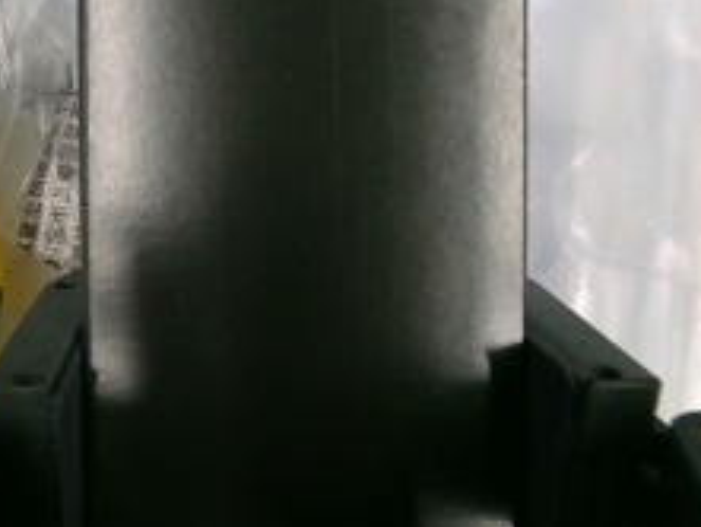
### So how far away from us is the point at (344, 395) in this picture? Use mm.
The camera is separated from the point at (344, 395) by 78 millimeters.

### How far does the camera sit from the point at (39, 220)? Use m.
The point at (39, 220) is at a depth of 0.125 meters.

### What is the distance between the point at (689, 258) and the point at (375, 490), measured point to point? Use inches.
Between the point at (689, 258) and the point at (375, 490), the distance is 5.0 inches.

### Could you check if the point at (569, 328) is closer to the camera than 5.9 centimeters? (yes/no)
no

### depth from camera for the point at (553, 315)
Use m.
The camera is separated from the point at (553, 315) by 0.089 meters.

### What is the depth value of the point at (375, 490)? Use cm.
The camera sees the point at (375, 490) at a depth of 7.8 centimeters.

